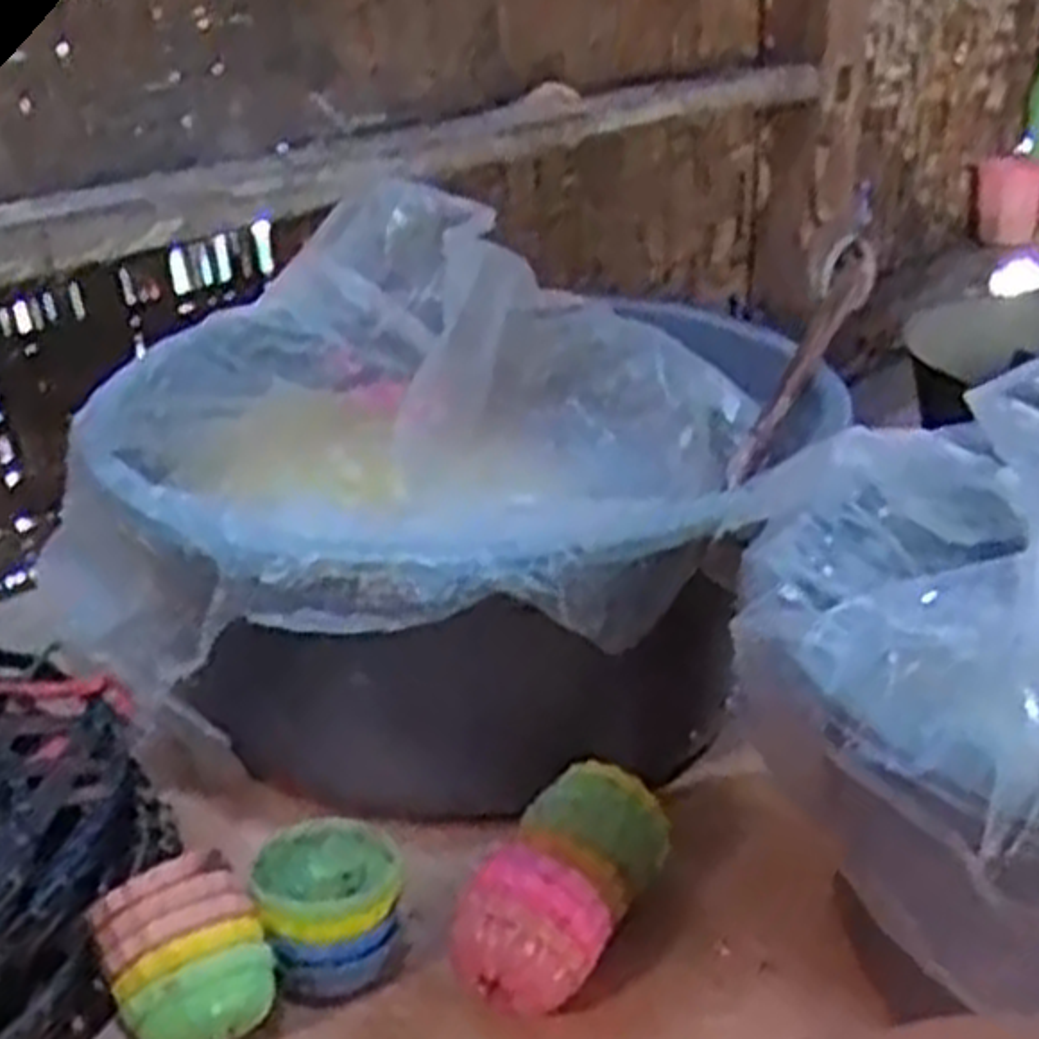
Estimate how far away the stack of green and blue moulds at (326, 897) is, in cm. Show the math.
Endpoints: (325, 817), (325, 1000)
Real size ≈ 7.9 cm
Size in pixels = 1000 − 817 = 183 px
Focal length ≈ 1410 px
Depth = focal length × real size ÷ size in pixels = 1410 × 7.9 ÷ 183 = 60.9 cm
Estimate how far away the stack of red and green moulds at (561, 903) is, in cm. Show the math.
Endpoints: (634, 774), (485, 998)
Real size ≈ 11.8 cm
Size in pixels = √((634 − 485)² + (998 − 774)²) = 269 px
Depth = focal length × real size ÷ size in pixels = 1410 × 11.8 ÷ 269 = 61.9 cm
